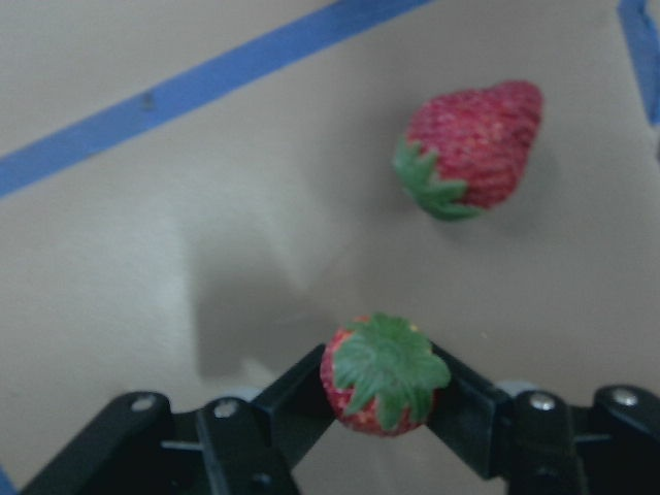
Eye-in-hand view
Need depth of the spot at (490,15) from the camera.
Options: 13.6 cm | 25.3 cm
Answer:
13.6 cm
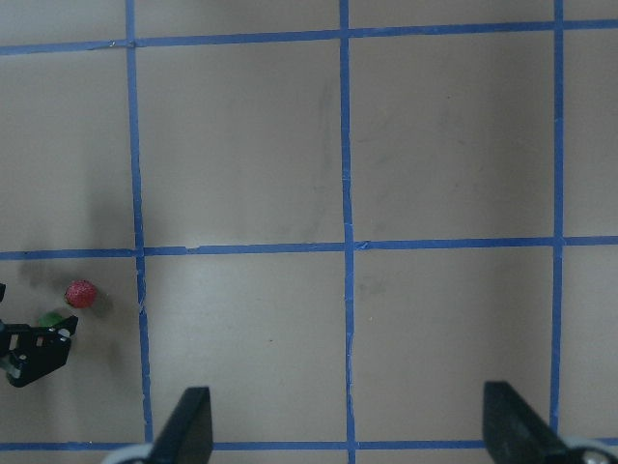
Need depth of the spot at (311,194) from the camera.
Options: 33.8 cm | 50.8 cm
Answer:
50.8 cm
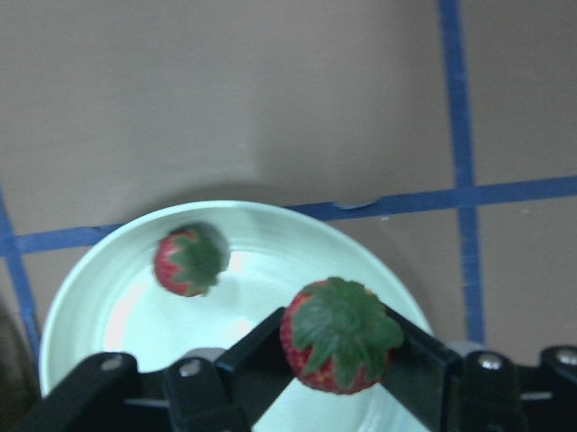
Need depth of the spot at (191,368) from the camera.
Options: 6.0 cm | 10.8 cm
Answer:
10.8 cm
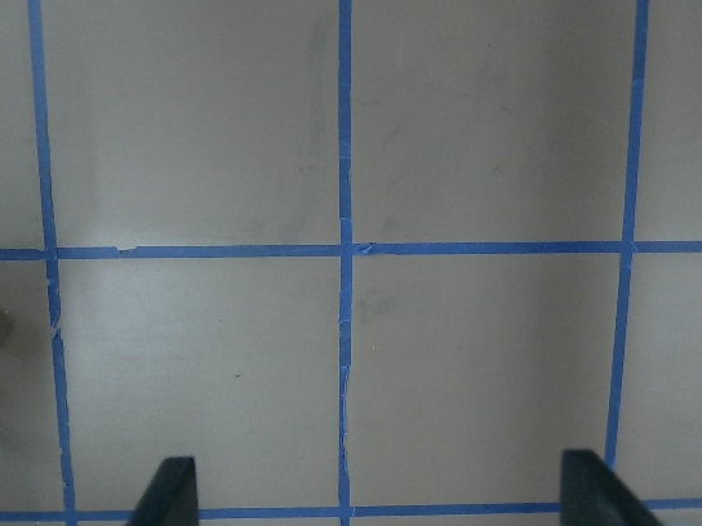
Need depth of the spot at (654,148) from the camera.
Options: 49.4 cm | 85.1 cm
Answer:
49.4 cm
